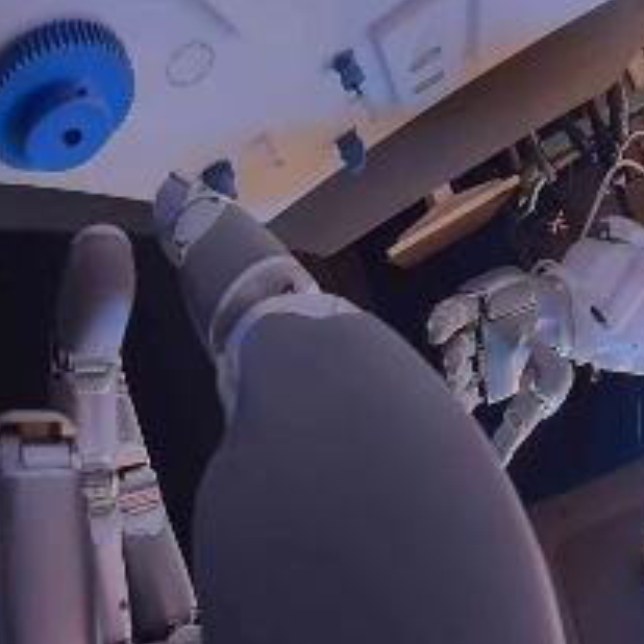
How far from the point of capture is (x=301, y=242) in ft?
2.030

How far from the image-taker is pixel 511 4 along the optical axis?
0.249 metres

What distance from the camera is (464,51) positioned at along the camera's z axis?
285 mm

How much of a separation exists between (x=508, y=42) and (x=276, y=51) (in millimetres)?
213

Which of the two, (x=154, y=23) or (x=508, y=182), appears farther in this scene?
(x=508, y=182)

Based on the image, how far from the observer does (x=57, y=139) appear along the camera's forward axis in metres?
0.130

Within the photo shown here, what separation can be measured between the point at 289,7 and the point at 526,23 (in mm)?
217

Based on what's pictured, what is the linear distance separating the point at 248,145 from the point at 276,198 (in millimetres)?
122

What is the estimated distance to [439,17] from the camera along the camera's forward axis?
0.745 ft

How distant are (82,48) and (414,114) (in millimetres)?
309

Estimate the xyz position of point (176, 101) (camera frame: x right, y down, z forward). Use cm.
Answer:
(-6.7, -8.9, 19.1)

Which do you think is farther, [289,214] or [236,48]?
[289,214]

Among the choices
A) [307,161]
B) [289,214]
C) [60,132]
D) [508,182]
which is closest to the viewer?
[60,132]

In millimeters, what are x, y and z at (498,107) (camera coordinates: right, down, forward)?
(214, -201, 472)

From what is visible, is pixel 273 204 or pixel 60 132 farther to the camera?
pixel 273 204

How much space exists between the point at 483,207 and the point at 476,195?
0.139 meters

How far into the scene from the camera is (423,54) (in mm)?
260

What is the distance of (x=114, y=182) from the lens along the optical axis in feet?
0.719

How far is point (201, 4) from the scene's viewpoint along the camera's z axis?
0.478 feet

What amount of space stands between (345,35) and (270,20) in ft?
0.198

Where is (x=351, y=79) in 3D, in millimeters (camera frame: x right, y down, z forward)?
(21, -111, 235)

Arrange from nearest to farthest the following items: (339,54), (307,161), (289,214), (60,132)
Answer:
1. (60,132)
2. (339,54)
3. (307,161)
4. (289,214)

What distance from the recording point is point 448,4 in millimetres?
220
